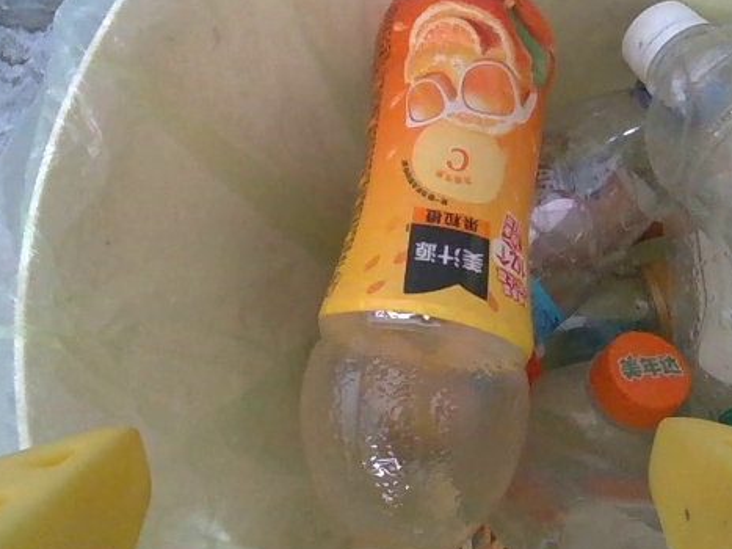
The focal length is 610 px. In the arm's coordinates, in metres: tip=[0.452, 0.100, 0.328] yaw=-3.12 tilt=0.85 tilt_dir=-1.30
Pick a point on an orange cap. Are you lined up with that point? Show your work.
Orange cap: at (638, 377)
Where the gripper would land if it went straight down: (468, 454)
Error right in the picture ≈ 0.050 m
Error up in the picture ≈ 0.024 m
Picture right, in the arm's axes = (cos(yaw), sin(yaw)) = (cos(-3.12), sin(-3.12)) = (-1.000, -0.022)
Picture up, in the arm's axes = (-sin(yaw), cos(yaw)) = (0.022, -1.000)
Move = error right × picture right + error up × picture up = 0.050 × (-1.000, -0.022) + 0.024 × (0.022, -1.000) = (-0.049, -0.025) m
Goal = tip + move = (0.452, 0.100) + (-0.049, -0.025) = (0.403, 0.075) m
Length of the move = √((-0.049)² + (-0.025)²) = 0.055 m
Lined up (within 0.02 m)? 0.055 ≥ 0.02, so no
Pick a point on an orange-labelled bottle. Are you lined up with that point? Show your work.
Orange-labelled bottle: at (445, 157)
Where the gripper would land if it went straight down: (468, 454)
Error right in the picture ≈ 0.000 m
Error up in the picture ≈ 0.079 m
Picture right, in the arm's axes = (cos(yaw), sin(yaw)) = (cos(-3.12), sin(-3.12)) = (-1.000, -0.022)
Picture up, in the arm's axes = (-sin(yaw), cos(yaw)) = (0.022, -1.000)
Move = error right × picture right + error up × picture up = 0.000 × (-1.000, -0.022) + 0.079 × (0.022, -1.000) = (0.002, -0.079) m
Goal = tip + move = (0.452, 0.100) + (0.002, -0.079) = (0.454, 0.021) m
Length of the move = √(0.002² + (-0.079)²) = 0.079 m
Lined up (within 0.02 m)? 0.079 ≥ 0.02, so no
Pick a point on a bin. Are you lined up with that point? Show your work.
Bin: at (124, 157)
Where the gripper would land if it went straight down: (468, 454)
Error right in the picture ≈ -0.082 m
Error up in the picture ≈ 0.076 m
Picture right, in the arm's axes = (cos(yaw), sin(yaw)) = (cos(-3.12), sin(-3.12)) = (-1.000, -0.022)
Picture up, in the arm's axes = (-sin(yaw), cos(yaw)) = (0.022, -1.000)
Move = error right × picture right + error up × picture up = -0.082 × (-1.000, -0.022) + 0.076 × (0.022, -1.000) = (0.084, -0.074) m
Goal = tip + move = (0.452, 0.100) + (0.084, -0.074) = (0.536, 0.026) m
Length of the move = √(0.084² + (-0.074)²) = 0.112 m
Lined up (within 0.02 m)? 0.112 ≥ 0.02, so no
